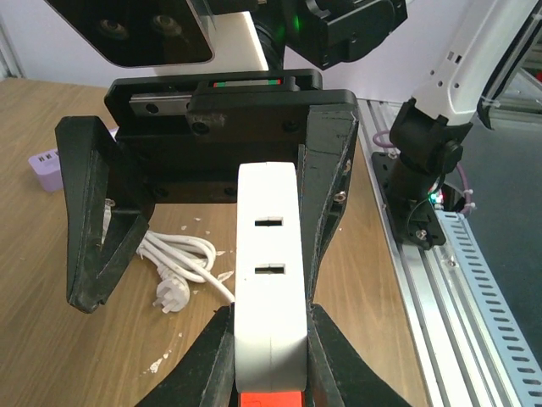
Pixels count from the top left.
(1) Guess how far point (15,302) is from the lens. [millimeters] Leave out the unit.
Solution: 337
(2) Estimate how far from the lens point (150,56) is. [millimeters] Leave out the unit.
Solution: 116
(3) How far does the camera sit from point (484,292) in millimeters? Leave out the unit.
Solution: 402
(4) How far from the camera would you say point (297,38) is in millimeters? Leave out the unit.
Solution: 223
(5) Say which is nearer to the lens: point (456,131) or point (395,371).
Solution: point (395,371)
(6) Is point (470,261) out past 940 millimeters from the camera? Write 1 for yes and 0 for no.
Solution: 0
